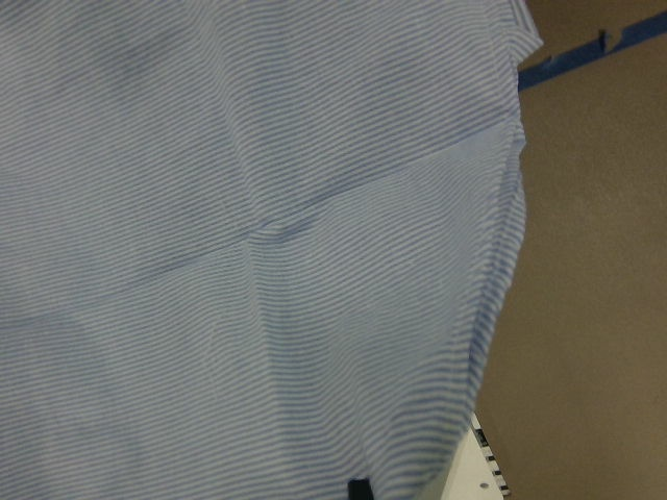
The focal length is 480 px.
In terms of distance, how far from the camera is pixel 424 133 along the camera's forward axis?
0.781 feet

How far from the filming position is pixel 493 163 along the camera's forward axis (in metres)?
0.222

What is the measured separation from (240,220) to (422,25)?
0.130 m

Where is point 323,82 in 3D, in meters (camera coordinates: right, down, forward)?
(-0.005, -0.080, 0.232)

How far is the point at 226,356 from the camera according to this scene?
23.9cm

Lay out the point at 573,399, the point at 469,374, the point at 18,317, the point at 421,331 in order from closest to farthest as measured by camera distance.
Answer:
the point at 469,374 → the point at 421,331 → the point at 18,317 → the point at 573,399

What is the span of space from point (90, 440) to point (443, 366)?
194 mm

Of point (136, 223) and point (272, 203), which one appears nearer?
point (272, 203)

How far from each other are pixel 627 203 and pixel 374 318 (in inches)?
6.98

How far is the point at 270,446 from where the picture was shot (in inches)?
8.49

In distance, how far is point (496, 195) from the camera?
208 mm

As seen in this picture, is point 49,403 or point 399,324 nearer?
point 399,324

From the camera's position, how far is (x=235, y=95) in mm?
234

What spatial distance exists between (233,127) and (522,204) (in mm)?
141

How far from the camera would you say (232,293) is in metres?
0.246

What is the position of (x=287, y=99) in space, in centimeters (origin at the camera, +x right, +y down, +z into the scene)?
(-2.3, -7.2, 23.3)

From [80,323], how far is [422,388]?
0.664ft

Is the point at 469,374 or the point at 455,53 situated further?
the point at 455,53

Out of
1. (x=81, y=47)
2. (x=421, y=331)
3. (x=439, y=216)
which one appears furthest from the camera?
(x=81, y=47)

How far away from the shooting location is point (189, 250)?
257 mm

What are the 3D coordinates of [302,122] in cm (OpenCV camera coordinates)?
(-1.6, -6.2, 23.5)

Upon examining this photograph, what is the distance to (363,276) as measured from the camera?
0.732 feet

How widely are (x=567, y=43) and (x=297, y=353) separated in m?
0.204
